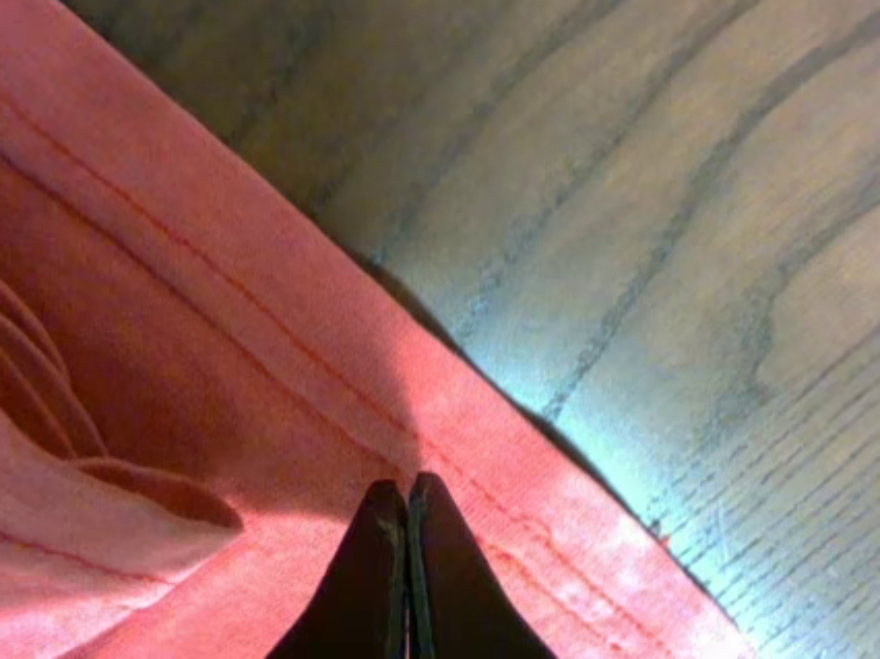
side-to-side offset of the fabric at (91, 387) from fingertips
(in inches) 1.6 left
